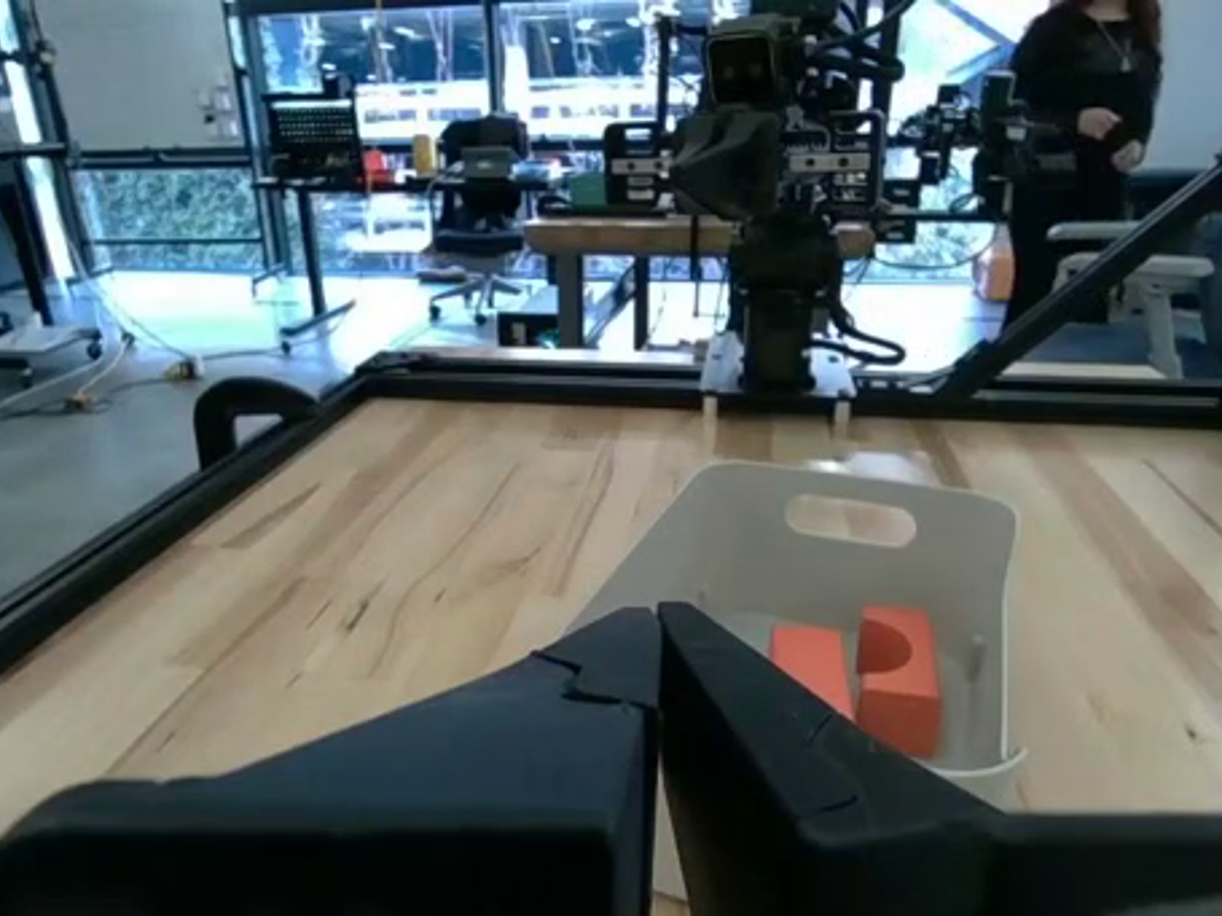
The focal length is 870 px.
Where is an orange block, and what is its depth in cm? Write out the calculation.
Position in the image: (898, 646)
Opposite edges: (861, 684), (936, 680)
Span in the image = √((936 − 861)² + (684 − 680)²) = 75 px
Actual span ≈ 3.0 cm
Distance from the camera = focal length × actual span ÷ span in the image = 870 × 3.0 ÷ 75 = 34.8 cm
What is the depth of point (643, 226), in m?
1.923
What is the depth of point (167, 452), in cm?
303.1
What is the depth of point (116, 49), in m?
4.663
